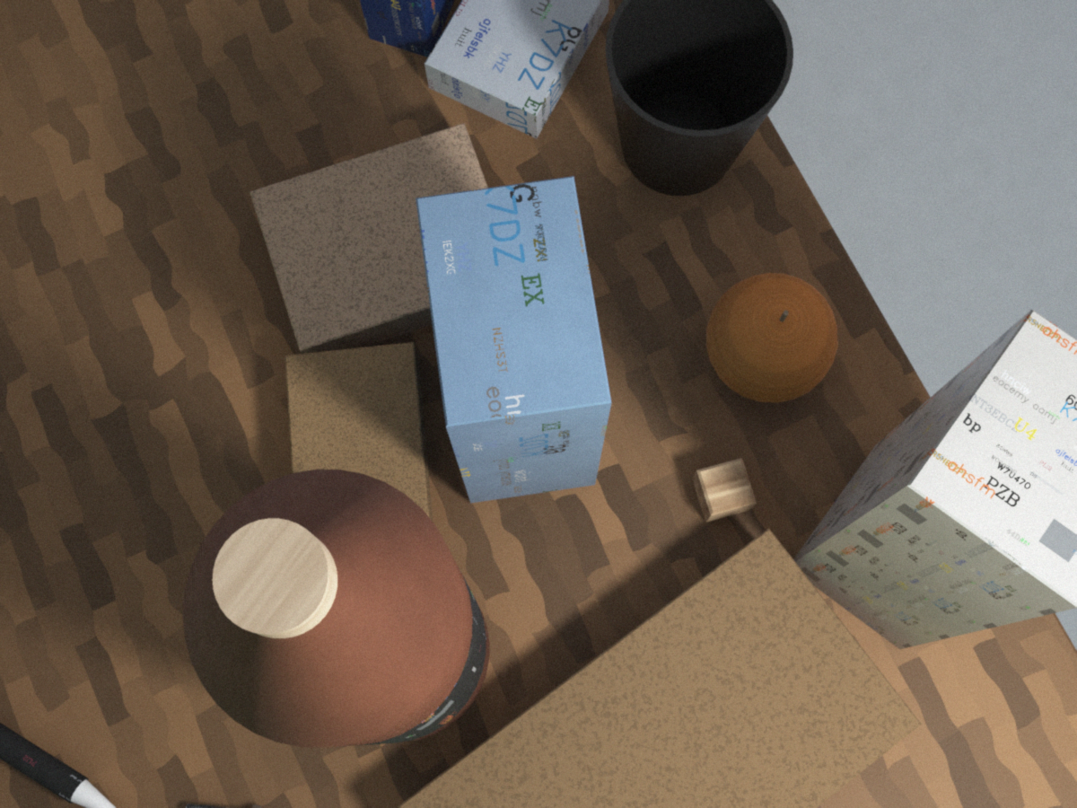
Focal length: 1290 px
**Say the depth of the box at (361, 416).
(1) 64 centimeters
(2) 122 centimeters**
(1) 64 centimeters

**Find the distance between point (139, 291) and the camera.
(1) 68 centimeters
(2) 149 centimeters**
(1) 68 centimeters

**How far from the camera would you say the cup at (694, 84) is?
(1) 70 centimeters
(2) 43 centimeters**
(1) 70 centimeters

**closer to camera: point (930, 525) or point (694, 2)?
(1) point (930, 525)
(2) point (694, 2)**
(1) point (930, 525)

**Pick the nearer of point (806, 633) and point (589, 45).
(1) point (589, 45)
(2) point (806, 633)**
(2) point (806, 633)

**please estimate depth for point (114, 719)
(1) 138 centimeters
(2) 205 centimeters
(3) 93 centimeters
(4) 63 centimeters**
(4) 63 centimeters

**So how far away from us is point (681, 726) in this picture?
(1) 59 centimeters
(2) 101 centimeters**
(1) 59 centimeters

